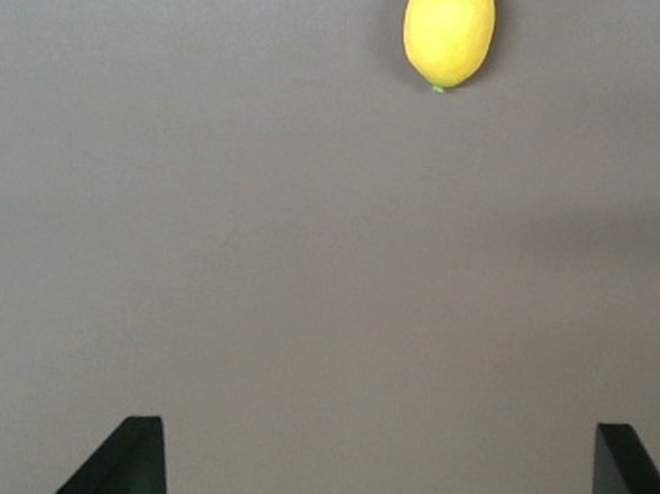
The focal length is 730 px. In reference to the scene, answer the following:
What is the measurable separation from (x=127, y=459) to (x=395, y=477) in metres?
0.554

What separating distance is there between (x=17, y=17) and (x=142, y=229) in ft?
0.623

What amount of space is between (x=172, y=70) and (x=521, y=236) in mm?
304

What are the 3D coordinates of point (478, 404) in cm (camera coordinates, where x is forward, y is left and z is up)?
(62.4, -12.7, -13.4)

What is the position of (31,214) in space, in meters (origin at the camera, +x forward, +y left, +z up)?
(0.641, 0.245, 0.029)

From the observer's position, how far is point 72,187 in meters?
0.626

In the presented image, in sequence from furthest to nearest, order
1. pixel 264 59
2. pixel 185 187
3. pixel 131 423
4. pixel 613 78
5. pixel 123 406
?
pixel 123 406 → pixel 185 187 → pixel 264 59 → pixel 613 78 → pixel 131 423

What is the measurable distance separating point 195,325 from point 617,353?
35.5 centimetres

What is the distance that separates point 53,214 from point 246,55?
213 mm

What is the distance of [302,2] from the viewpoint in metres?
0.546

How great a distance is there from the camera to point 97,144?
61.1 cm

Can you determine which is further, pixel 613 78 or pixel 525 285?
pixel 525 285

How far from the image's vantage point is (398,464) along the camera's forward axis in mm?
656

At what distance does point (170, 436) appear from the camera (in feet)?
2.254

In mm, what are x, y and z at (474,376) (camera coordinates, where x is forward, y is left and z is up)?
(617, -122, -108)

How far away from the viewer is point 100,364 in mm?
676

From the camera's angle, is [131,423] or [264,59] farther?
[264,59]

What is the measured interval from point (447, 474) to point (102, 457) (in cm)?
55.5

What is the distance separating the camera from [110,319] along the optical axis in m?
0.660

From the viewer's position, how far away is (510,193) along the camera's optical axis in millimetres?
563

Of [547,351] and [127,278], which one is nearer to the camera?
[547,351]

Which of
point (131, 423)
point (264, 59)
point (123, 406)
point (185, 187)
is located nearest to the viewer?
point (131, 423)

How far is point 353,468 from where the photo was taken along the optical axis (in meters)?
0.665
